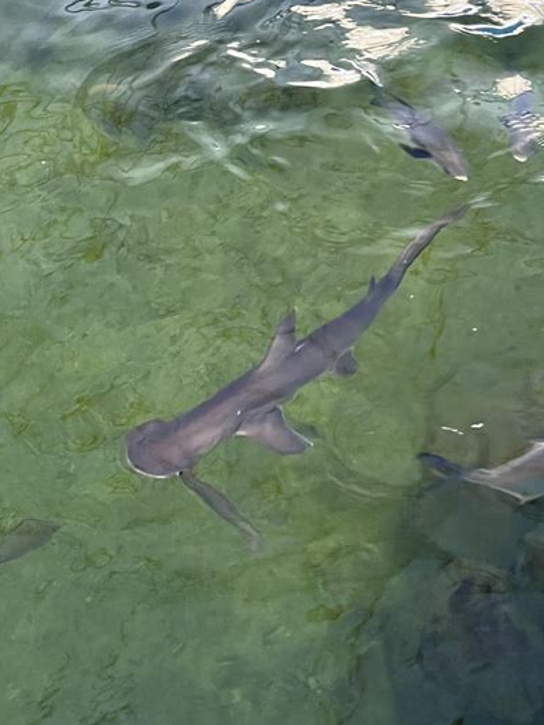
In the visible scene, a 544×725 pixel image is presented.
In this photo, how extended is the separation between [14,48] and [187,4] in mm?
1464

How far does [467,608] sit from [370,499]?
2.63 ft

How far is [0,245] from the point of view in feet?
21.8

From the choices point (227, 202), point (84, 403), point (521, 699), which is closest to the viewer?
point (521, 699)

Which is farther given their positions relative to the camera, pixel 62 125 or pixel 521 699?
pixel 62 125

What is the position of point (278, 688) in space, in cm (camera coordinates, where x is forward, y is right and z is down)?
(455, 3, 144)

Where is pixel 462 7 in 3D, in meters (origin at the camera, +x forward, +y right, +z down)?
(7.99, 1.49, -2.79)

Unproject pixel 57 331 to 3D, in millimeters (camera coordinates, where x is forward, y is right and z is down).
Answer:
(6106, -1289, -185)

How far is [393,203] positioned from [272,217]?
0.79 meters

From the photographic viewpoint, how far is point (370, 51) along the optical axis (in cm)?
774

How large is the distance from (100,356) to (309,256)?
144cm

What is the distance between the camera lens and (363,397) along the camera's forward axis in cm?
556

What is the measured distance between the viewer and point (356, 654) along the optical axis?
461 centimetres

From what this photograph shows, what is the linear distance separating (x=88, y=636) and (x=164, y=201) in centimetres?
310

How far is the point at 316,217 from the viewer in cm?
661

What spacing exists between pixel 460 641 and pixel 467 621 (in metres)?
0.10

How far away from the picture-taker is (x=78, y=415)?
5690 millimetres

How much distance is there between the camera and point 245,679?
4.60 m

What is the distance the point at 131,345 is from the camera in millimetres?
5994

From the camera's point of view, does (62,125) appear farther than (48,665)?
Yes

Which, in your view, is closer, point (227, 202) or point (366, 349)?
point (366, 349)

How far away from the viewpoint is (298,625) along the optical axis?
475 centimetres

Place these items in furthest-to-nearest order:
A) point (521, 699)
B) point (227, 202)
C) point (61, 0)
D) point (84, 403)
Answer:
point (61, 0), point (227, 202), point (84, 403), point (521, 699)
